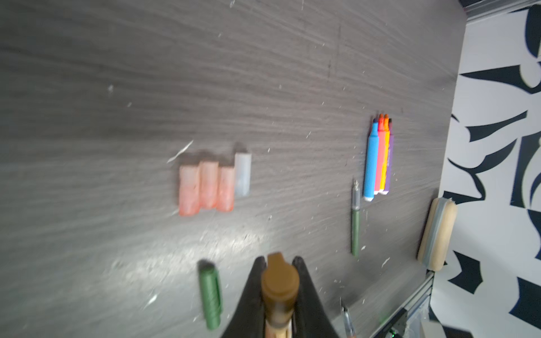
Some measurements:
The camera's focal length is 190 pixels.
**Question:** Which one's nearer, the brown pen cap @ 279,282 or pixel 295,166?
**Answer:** the brown pen cap @ 279,282

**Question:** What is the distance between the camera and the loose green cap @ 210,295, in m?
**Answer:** 0.169 m

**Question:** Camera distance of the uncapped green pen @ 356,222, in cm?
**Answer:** 30.1 cm

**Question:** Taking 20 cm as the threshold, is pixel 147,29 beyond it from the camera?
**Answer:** no

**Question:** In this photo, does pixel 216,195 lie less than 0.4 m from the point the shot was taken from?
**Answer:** yes

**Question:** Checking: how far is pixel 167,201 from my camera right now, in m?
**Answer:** 0.152 m

